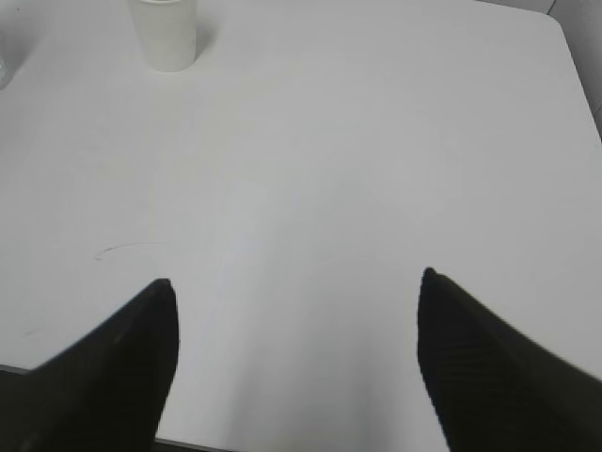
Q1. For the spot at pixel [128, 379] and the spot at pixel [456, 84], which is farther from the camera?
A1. the spot at pixel [456, 84]

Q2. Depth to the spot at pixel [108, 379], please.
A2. 7.8 cm

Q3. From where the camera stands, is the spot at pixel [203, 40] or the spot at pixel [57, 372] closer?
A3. the spot at pixel [57, 372]

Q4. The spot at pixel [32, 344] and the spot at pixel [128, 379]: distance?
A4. 27.8 cm

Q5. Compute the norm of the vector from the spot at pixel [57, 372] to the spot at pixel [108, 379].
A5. 0.8 cm

